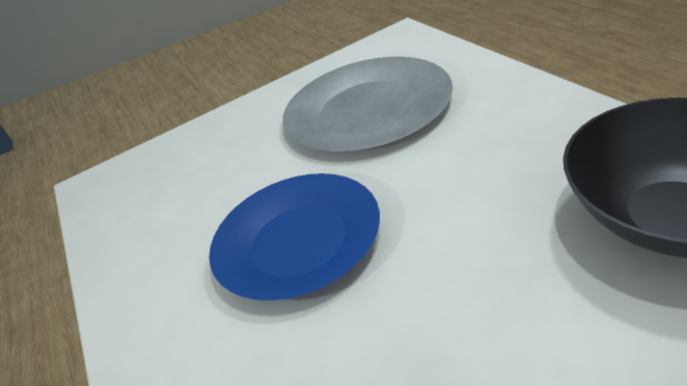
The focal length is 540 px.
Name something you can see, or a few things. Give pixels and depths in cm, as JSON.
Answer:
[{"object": "plate", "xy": [294, 237], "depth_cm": 52.2}]

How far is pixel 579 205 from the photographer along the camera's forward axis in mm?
469

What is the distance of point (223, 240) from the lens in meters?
0.527

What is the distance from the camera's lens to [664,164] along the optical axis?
18.45 inches

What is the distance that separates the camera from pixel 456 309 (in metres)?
0.419

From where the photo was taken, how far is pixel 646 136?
1.554ft

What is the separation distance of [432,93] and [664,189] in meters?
0.278

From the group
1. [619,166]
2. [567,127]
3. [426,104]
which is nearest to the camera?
[619,166]

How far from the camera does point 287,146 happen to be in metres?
0.655

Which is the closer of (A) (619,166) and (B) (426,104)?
(A) (619,166)

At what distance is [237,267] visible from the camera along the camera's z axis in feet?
1.637

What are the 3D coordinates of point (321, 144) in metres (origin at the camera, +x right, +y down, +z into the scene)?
(-0.025, -0.055, 0.616)

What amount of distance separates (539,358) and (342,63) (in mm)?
534

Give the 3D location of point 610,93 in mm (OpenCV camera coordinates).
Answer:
(891, -331, 1798)

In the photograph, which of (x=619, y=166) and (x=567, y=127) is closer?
(x=619, y=166)

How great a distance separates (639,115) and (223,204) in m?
0.418

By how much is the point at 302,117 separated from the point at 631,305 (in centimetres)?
42.6

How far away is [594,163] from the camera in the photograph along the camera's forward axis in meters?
0.465
